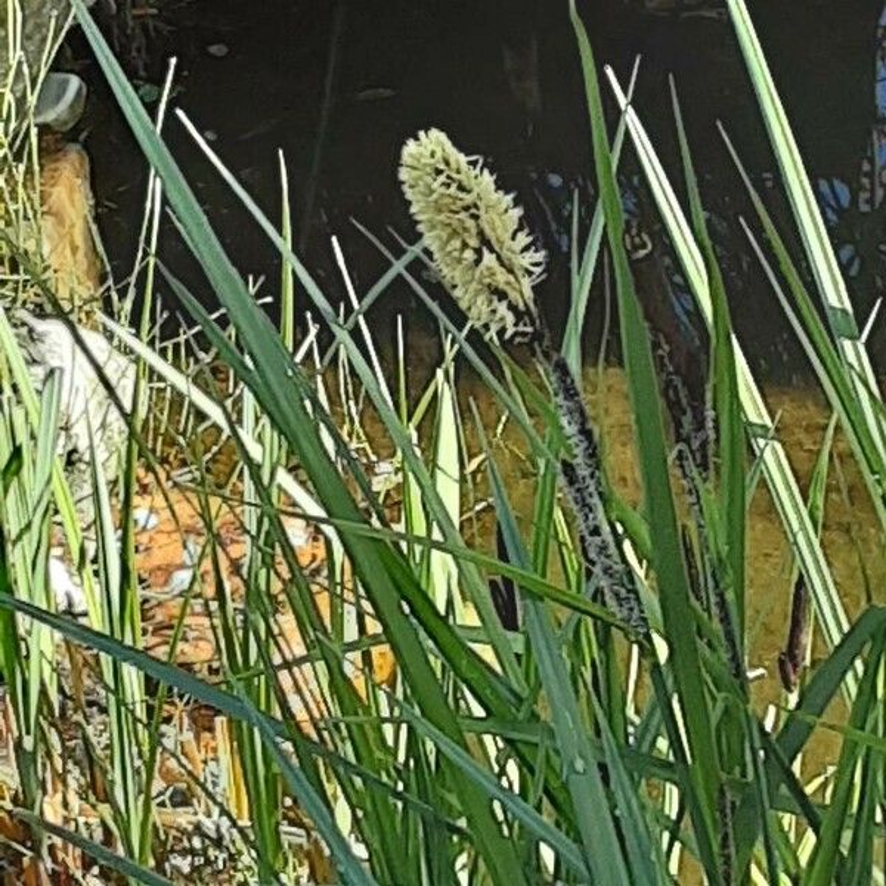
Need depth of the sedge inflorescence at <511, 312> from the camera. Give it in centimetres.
Approximately 48.1 centimetres.
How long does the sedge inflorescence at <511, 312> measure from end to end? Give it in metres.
Around 0.110 metres long.
